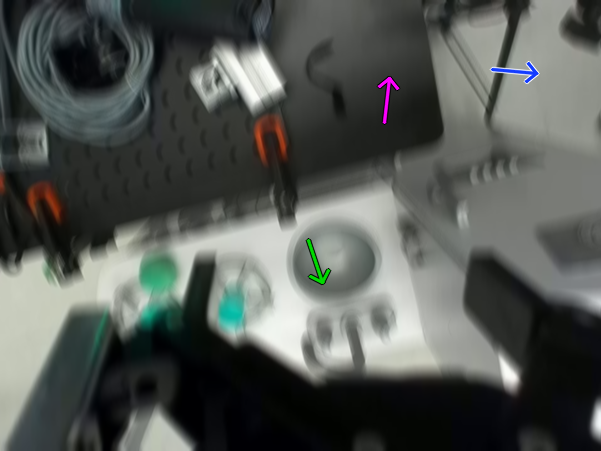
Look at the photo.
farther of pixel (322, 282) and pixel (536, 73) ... Pixel (536, 73)
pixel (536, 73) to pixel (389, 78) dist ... 35.3 inches
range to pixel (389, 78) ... 18.9 inches
